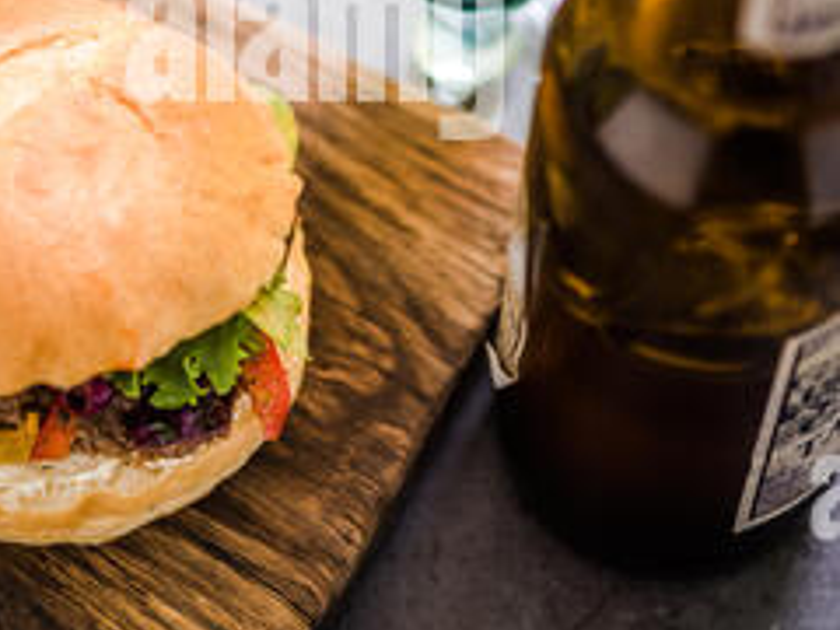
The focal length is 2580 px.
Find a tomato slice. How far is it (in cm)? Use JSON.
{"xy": [267, 390], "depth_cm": 51.6}
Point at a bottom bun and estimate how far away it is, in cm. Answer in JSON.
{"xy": [33, 488], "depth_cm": 50.5}
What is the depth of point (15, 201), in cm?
49.0
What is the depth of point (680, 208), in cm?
44.3
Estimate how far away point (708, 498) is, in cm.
50.1
